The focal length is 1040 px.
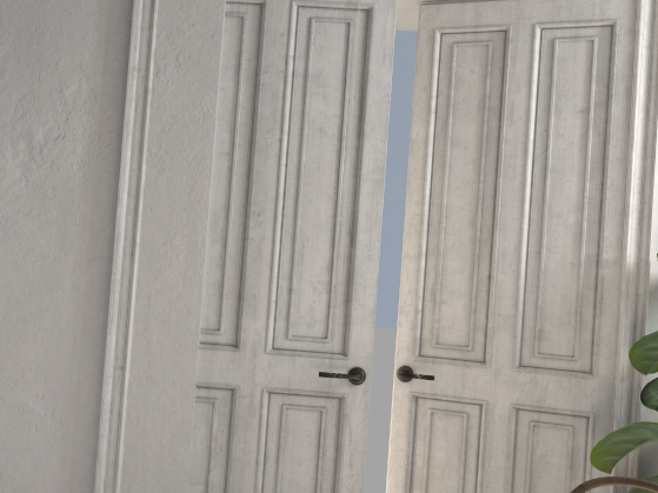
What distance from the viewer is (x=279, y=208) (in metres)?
4.75

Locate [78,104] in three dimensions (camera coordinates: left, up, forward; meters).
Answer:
(1.16, 0.66, 4.78)

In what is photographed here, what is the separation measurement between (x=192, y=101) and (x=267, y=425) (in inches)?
59.6

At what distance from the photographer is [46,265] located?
4.74 m

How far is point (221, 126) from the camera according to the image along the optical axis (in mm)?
4791

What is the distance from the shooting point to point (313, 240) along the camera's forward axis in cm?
476

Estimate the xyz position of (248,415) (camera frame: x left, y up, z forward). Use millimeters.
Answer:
(362, -766, 4705)

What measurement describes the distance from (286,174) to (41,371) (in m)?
1.43

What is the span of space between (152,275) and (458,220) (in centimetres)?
148

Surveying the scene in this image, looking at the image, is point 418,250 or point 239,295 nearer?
point 239,295

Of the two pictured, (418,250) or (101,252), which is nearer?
(101,252)

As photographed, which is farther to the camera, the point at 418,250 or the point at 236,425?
the point at 418,250

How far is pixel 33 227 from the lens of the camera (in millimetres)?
4754

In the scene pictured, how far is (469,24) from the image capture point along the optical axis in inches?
199

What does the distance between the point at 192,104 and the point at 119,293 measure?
3.04 ft

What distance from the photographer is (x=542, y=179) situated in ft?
16.0

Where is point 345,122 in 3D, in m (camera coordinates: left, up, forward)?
(-0.07, 0.56, 4.77)

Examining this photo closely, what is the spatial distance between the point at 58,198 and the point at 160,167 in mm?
494

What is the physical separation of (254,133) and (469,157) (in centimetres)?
105

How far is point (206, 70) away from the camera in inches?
188

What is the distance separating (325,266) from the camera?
4.75 metres
